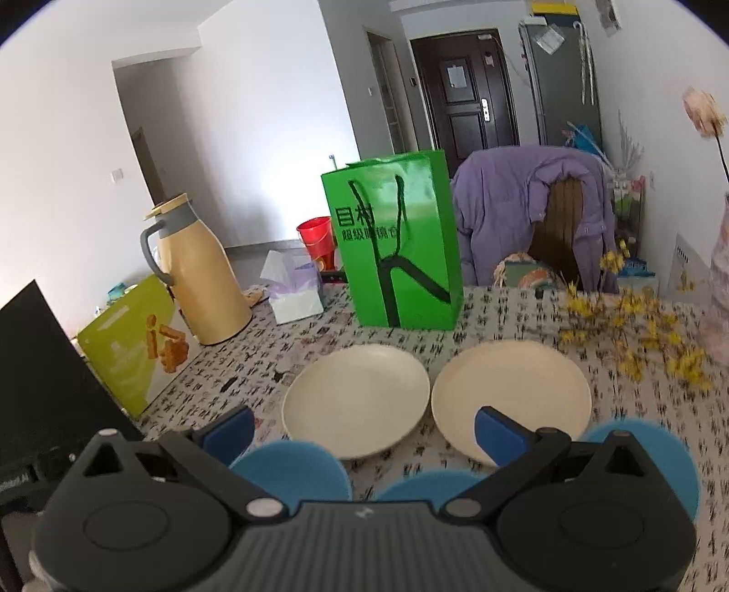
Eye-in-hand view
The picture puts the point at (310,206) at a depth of 10.3 feet.
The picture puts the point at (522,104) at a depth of 11.3 feet.
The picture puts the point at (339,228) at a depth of 1.7 feet.
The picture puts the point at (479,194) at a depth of 3.3 feet.
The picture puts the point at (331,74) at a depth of 7.2 feet.
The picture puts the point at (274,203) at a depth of 10.7 feet.
